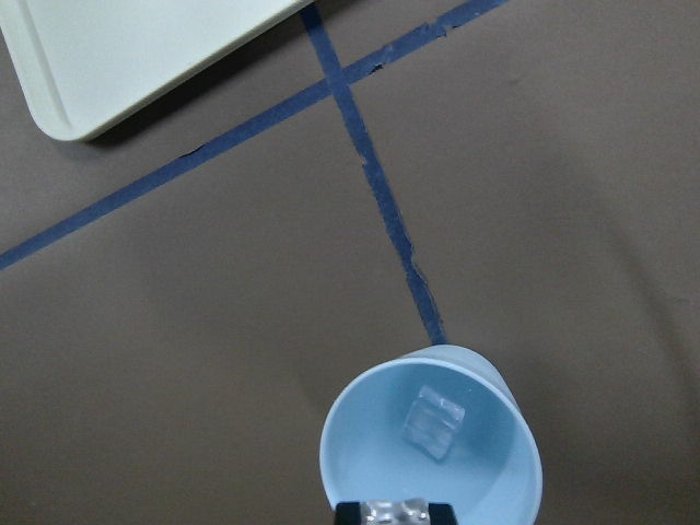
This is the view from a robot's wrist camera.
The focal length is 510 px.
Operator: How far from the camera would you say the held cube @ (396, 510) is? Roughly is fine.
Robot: I'd estimate 14 cm.
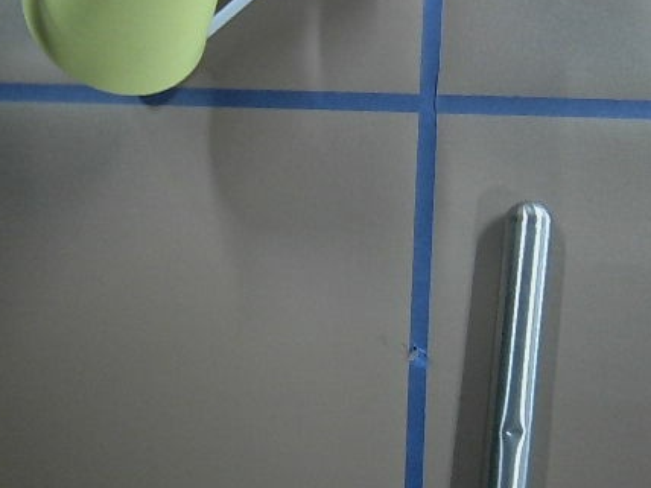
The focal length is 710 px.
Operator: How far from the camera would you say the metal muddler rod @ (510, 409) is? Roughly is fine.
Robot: I'd estimate 36 cm.
